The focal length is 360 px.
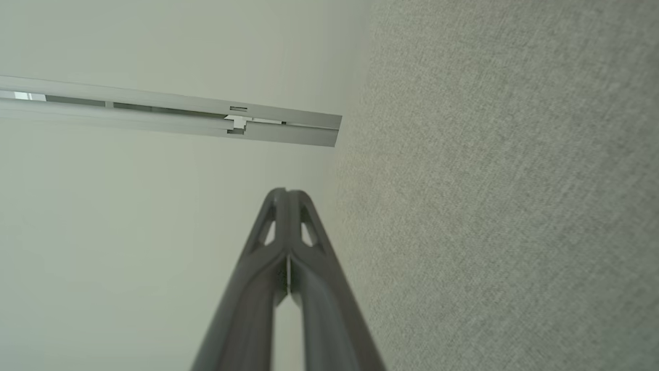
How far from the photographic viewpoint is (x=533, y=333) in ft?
0.545

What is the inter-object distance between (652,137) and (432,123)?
0.126m

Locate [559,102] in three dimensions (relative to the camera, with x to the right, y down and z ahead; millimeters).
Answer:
(93, -34, 157)

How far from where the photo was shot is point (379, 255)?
12.28 inches

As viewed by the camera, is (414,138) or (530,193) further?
(414,138)

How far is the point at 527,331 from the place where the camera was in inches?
6.65

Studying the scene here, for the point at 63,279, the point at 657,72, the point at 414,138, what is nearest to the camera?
the point at 657,72

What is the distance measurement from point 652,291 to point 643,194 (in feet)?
0.100

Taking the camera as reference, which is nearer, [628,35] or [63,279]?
[628,35]

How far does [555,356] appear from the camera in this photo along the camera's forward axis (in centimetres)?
15.6

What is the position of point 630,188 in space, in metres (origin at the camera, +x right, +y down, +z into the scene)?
(0.100, 0.001, 0.132)

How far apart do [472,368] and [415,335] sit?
5.7 centimetres

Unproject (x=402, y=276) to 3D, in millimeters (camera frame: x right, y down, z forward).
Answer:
(52, 66, 273)

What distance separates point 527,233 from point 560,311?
0.033 meters

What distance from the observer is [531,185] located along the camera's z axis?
0.169 meters

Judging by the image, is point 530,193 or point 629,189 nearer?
point 629,189

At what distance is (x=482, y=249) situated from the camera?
0.640 feet

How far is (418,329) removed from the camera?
24.9cm

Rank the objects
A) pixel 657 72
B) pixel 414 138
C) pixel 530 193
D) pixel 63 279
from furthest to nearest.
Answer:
pixel 63 279 → pixel 414 138 → pixel 530 193 → pixel 657 72

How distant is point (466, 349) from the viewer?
0.204 metres

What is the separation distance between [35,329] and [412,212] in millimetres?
977

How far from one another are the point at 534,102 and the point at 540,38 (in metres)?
0.029

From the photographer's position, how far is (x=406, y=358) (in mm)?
263
